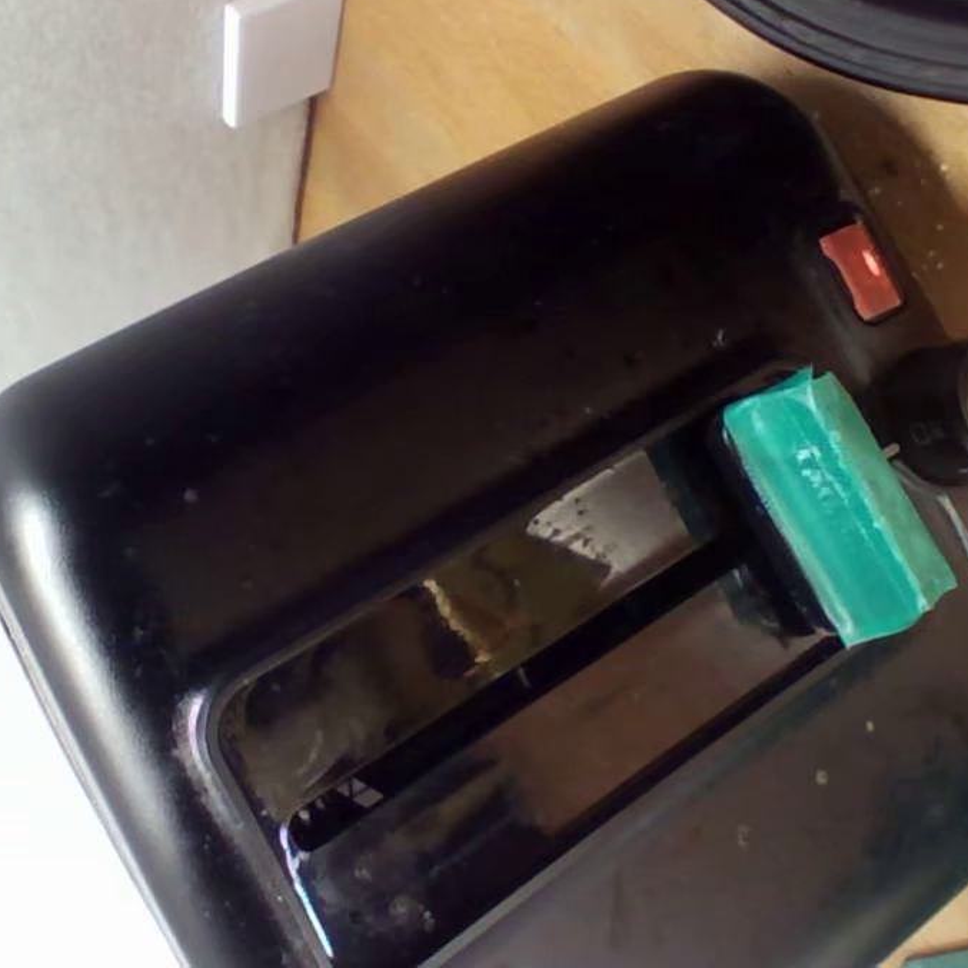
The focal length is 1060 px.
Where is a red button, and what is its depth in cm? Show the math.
Pixel: (848, 248)
Opposite edges: (839, 229), (885, 314)
Size in pixels = sqrt((885 - 839)^2 + (314 - 229)^2) = 97 px
True size: about 2.0 cm
Distance = focal length * true size / size in pixels = 1060 * 2.0 / 97 = 21.9 cm
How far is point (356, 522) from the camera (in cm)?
18.7
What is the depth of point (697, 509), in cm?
20.4
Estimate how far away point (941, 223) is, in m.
0.239
